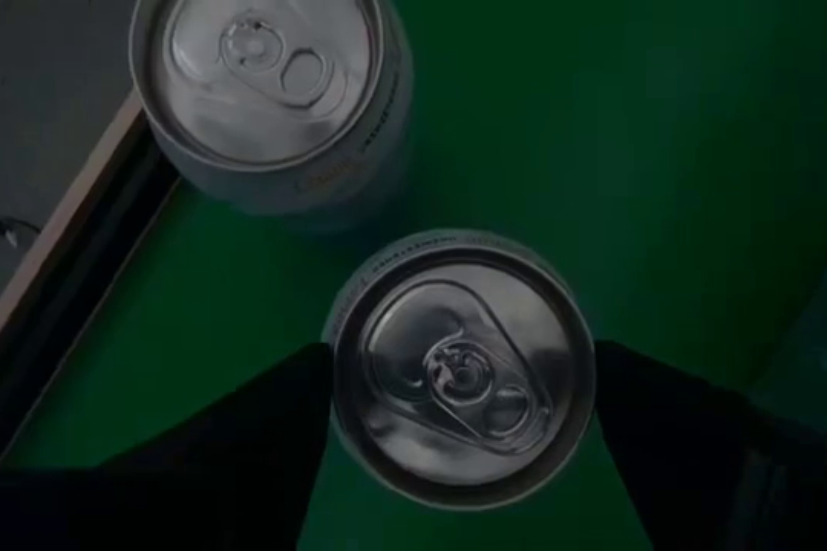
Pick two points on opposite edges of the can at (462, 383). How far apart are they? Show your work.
True size ~ 5.7 cm
Edge pixels: (446, 230), (476, 509)
Size in the image = sqrt((476 - 446)**2 + (509 - 230)**2) = 281 px
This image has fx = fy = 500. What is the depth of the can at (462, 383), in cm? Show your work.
Depth = focal length * true size / size in the image = 500 * 5.7 / 281 = 10.1 cm
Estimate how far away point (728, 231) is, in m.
0.219
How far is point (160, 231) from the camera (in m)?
0.226
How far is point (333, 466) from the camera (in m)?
0.223
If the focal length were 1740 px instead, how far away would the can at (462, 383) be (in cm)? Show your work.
Depth = focal length * true size / size in the image = 1740 * 5.7 / 281 = 35.3 cm
